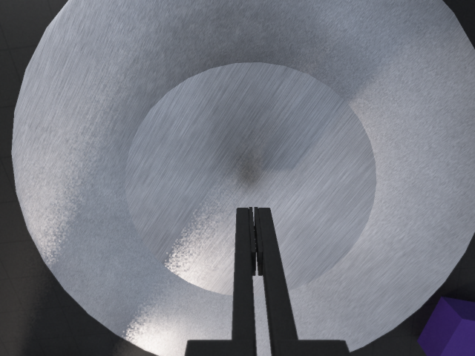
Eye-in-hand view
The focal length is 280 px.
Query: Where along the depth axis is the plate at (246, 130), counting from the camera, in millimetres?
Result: The camera is 162 mm from the plate at (246, 130).
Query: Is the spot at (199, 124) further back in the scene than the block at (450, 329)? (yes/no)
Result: no
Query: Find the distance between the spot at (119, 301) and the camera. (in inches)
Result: I'd estimate 7.5 in.
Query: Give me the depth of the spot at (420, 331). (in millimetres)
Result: Close to 216 mm.
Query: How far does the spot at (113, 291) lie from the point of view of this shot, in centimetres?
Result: It's 18.9 cm away.
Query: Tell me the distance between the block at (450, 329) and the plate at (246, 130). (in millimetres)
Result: I'd say 193 mm.
